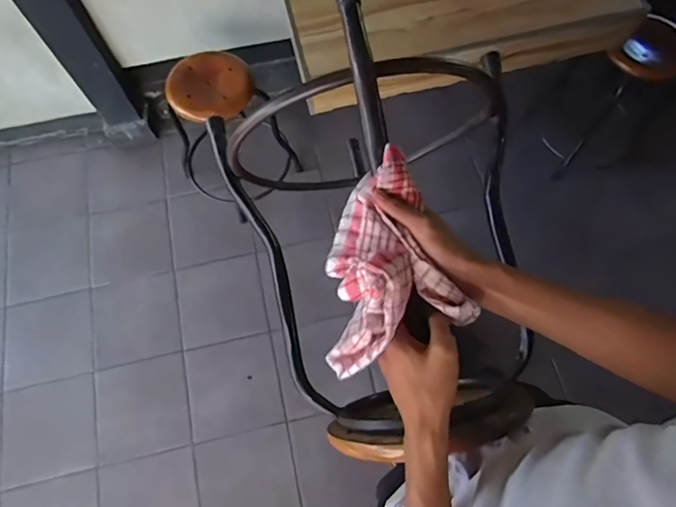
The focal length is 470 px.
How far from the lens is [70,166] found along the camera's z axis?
5.619 feet

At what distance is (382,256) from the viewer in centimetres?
44.3

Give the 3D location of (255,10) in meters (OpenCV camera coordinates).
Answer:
(-0.250, -0.738, 1.419)

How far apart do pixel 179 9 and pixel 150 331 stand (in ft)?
3.271

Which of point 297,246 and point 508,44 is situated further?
point 297,246

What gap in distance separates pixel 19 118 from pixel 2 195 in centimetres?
28.2

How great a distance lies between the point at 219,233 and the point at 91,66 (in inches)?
25.29

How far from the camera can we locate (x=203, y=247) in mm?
1566

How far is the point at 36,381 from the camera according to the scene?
143.9 cm

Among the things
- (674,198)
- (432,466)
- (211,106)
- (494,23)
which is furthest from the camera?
(674,198)

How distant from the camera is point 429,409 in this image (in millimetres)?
420

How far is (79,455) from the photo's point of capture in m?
1.352

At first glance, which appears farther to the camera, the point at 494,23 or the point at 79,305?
the point at 79,305

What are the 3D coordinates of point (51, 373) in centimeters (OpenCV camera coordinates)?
(-88.9, 37.4, 144.9)

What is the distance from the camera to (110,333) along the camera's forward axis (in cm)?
148.6

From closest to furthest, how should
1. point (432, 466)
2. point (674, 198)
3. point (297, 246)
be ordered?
point (432, 466)
point (297, 246)
point (674, 198)

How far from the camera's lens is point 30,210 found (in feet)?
5.431

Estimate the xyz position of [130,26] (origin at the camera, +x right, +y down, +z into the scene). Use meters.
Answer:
(-0.638, -0.697, 1.433)

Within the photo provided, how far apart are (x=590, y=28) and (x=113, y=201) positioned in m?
1.541

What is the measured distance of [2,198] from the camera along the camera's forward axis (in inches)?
65.60

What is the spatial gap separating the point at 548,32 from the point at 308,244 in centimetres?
86.5

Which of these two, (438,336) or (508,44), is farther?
(508,44)

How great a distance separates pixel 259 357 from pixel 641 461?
4.110 feet
